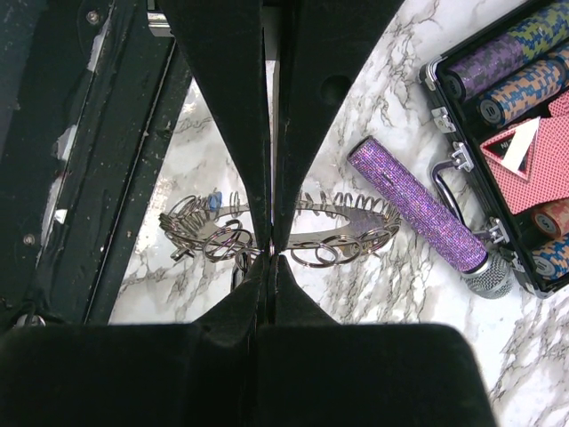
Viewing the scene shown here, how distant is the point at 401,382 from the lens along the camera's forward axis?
0.03 metres

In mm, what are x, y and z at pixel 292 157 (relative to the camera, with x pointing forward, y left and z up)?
(109, -2, 18)

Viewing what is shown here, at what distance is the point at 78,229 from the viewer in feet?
1.25

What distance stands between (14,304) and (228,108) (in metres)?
0.43

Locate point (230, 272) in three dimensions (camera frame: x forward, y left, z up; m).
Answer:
(0.401, 0.064, -0.066)

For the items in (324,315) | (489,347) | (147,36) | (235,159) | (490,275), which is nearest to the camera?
(324,315)

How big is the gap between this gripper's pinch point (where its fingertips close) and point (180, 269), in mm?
275

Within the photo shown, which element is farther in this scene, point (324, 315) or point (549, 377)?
point (549, 377)

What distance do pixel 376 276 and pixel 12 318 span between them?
41.6cm

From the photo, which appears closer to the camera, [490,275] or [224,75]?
[224,75]

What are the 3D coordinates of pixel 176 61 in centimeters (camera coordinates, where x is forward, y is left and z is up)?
(36.1, 11.5, 16.0)

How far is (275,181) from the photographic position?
12.1 centimetres

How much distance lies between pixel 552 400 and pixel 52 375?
2.057 ft

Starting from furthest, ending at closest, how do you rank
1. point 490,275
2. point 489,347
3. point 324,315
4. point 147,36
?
1. point 489,347
2. point 490,275
3. point 147,36
4. point 324,315

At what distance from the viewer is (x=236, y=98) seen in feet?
0.29

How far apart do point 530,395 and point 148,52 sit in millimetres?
633

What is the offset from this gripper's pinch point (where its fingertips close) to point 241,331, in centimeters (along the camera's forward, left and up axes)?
(-7.7, 0.3, -0.4)

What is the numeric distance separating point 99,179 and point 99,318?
0.527ft

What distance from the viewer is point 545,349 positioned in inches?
17.86

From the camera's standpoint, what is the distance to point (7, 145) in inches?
14.04

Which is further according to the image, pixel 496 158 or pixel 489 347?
pixel 489 347

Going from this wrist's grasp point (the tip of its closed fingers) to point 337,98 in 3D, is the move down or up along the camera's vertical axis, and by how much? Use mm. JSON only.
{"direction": "up", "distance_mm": 51}

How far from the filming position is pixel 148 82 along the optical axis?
0.36 metres

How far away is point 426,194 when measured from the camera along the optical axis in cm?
36.7

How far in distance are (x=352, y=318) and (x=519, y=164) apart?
256 millimetres

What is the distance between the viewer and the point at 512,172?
380 mm

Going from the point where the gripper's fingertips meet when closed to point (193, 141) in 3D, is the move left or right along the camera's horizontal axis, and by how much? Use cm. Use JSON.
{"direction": "left", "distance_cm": 9.4}
